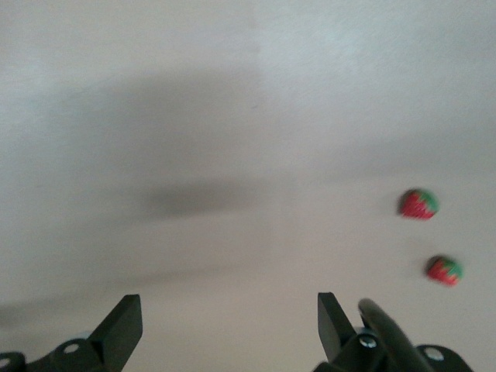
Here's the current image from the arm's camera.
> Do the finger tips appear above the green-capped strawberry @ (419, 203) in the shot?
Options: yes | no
no
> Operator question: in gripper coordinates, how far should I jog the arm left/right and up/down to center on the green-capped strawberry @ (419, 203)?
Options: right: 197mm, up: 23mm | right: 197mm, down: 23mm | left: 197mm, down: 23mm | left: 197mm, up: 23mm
right: 197mm, up: 23mm
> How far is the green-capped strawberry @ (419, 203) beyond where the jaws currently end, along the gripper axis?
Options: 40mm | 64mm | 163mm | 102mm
163mm
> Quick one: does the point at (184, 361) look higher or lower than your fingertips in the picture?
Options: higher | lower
lower
